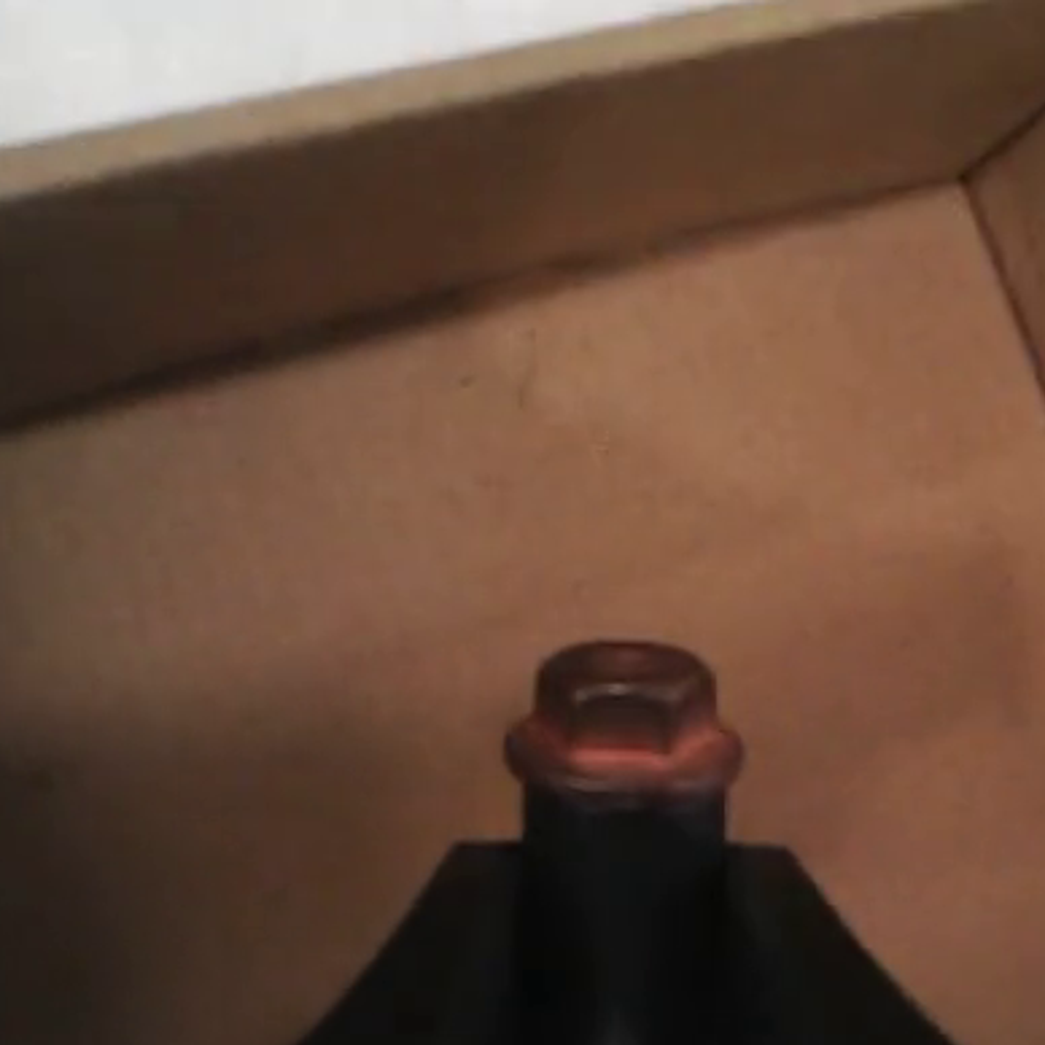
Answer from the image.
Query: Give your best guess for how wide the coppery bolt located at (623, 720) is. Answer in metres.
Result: 0.016
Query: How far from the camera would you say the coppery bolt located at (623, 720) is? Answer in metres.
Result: 0.105
